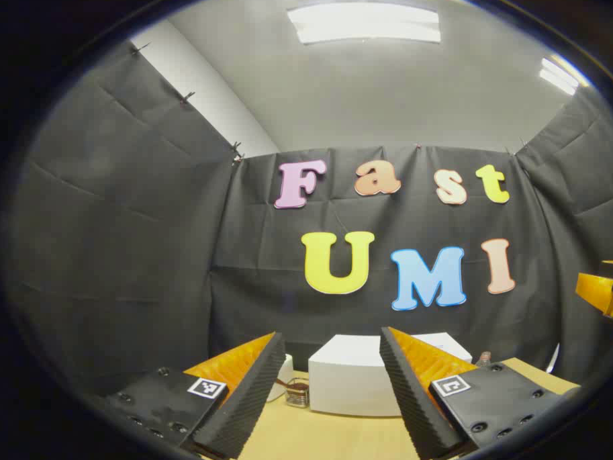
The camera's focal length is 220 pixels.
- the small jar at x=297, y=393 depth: 49 centimeters
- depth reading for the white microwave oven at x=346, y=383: 43 centimeters
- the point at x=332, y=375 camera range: 45 centimeters
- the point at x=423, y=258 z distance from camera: 91 centimeters
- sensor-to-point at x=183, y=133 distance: 104 centimeters
